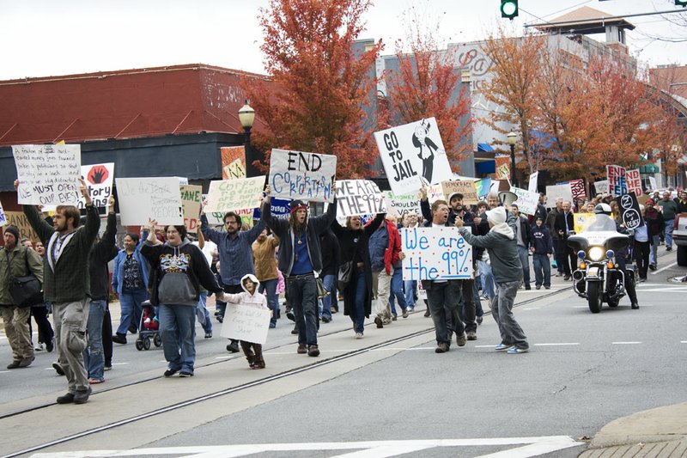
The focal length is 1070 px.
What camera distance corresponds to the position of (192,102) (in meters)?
34.3

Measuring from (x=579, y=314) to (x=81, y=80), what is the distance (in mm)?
23322

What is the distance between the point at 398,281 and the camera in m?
17.9

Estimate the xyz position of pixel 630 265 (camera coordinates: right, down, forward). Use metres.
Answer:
(4.92, 0.63, 18.25)

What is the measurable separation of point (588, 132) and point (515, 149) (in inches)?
156

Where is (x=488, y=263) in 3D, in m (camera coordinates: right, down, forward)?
(2.59, 0.61, 19.08)

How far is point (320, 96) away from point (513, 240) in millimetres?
20273

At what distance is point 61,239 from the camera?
10594 mm

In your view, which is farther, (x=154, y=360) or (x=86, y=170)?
(x=86, y=170)

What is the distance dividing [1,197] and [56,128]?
2.95 metres

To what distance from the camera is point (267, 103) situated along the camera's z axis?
33.4m

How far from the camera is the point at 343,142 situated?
33625mm

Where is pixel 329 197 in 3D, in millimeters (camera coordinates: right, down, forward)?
(-188, -422, 14148)

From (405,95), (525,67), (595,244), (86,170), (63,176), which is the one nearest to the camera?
(63,176)

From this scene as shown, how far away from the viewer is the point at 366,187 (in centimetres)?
1739

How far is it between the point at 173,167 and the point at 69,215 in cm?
2290

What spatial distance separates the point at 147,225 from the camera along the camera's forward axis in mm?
12289

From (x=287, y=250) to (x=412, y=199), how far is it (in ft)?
29.9

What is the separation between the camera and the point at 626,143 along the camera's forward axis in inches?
2264

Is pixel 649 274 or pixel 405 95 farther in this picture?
pixel 405 95

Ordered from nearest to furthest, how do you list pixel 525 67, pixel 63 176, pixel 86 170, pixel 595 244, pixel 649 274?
pixel 63 176 < pixel 595 244 < pixel 86 170 < pixel 649 274 < pixel 525 67

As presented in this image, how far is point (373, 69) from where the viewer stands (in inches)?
1545

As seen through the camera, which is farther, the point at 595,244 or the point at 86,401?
the point at 595,244
